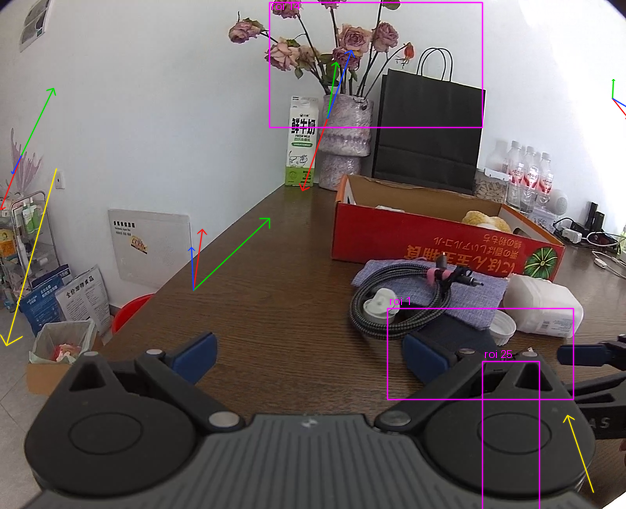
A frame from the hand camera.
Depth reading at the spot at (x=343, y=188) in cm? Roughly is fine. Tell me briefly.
Looks like 41 cm.
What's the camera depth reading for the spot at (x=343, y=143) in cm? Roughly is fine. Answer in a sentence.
That's 64 cm.
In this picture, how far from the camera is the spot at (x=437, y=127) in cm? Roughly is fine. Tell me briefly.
Estimated at 60 cm.
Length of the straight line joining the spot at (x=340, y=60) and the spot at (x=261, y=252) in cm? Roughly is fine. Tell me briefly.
Close to 45 cm.
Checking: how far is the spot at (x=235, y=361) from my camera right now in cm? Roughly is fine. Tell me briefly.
Around 20 cm.
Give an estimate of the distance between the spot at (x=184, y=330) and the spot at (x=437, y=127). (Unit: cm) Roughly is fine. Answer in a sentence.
It comes to 67 cm.
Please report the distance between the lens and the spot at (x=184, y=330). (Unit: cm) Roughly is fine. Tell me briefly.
About 22 cm from the camera.
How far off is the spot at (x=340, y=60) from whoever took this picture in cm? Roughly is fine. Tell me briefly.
50 cm, roughly.
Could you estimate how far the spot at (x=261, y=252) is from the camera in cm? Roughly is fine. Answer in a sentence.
The spot at (x=261, y=252) sits about 36 cm away.
